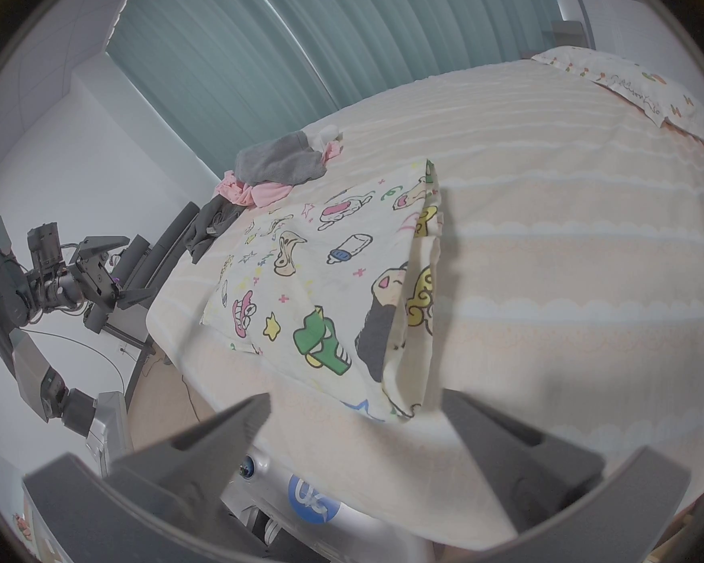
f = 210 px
what is distance of the spot at pixel (479, 177) to the camera
(in inches) Number only.
7.7

what is distance of the spot at pixel (165, 214) to the camera
(in inches) Number only.
65.0

what is distance of the spot at pixel (334, 458) to the camera
(in inches) Number only.
4.4

what is distance of the spot at pixel (482, 174) to the camera
(in inches) Number only.
7.7

